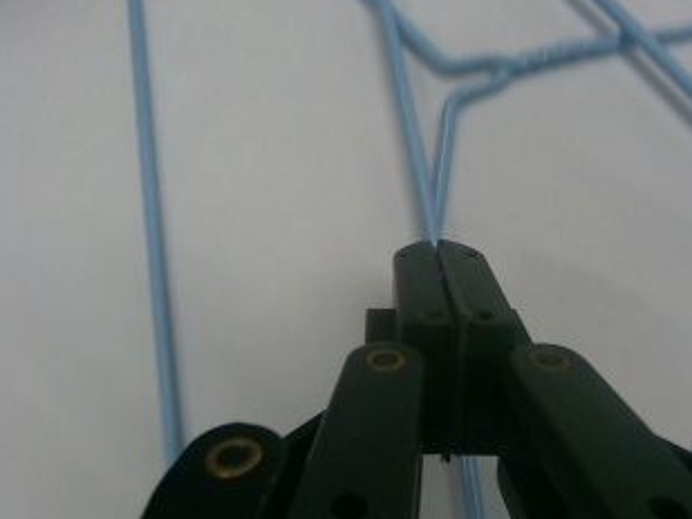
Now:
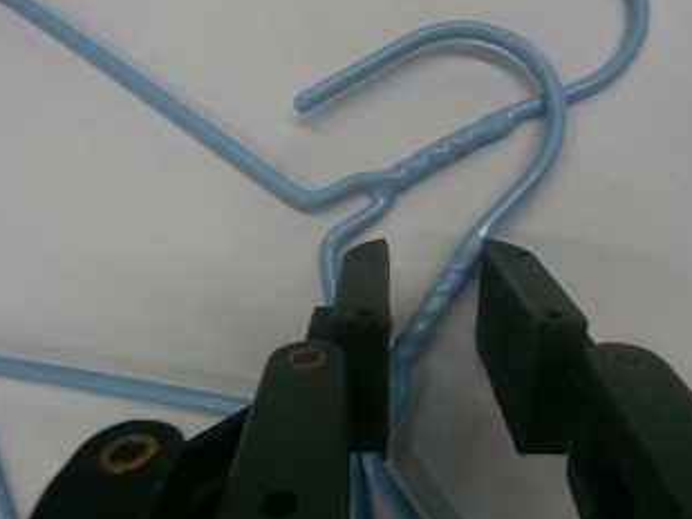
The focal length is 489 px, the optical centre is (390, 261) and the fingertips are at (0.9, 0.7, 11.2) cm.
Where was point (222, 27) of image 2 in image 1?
out of view
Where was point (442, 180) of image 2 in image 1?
[549, 72]
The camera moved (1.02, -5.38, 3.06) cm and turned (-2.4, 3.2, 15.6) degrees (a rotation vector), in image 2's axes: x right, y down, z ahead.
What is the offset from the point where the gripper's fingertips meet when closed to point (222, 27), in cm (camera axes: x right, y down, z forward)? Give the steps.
In image 1: out of view, so can't triangulate
Depth by eye ≈ 13.4 cm
Right of the camera = (x - centre x) * depth / focal length = (222 - 390) * 13.4 / 489 = -4.6 cm
Down from the camera = (y - centre y) * depth / focal length = (27 - 261) * 13.4 / 489 = -6.4 cm
From the fingertips = (right, down, depth) - fingertips = (-4.6, -6.4, 13.4) - (0.9, 0.7, 11.2) = (-5.5, -7.1, 2.2) cm
Is that point where the fingertips would close? no
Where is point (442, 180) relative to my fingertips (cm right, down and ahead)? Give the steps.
In image 1: (549, 72)
Lens distortion: small
With the camera's turn undone = (549, 72) rotated by (2.4, -3.2, -15.6) degrees = (463, 18)
Shift in y = 18 - 180 = -162 px
Pixels from centre = 18 - 261 = -243 px
Depth = (focal length * move down - pixels from centre * move ahead) / shift = (489 * (-5.38) - (-243) * 3.06) / (-162) = (-2630.82 - (-743.58)) / (-162) = -1887.24 / (-162) = 11.6 cm
Right of the camera = (x - centre x) * depth / focal length = (442 - 390) * 11.6 / 489 = 1.2 cm
Down from the camera = (y - centre y) * depth / focal length = (180 - 261) * 11.6 / 489 = -1.9 cm
From the fingertips = (right, down, depth) - fingertips = (1.2, -1.9, 11.6) - (0.9, 0.7, 11.2) = (0.3, -2.6, 0.4) cm
Is that point where the fingertips would close? no
